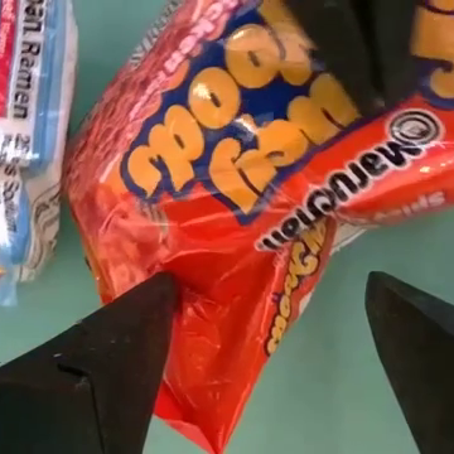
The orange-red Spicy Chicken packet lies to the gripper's left.
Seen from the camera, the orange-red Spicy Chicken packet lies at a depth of 94 mm.
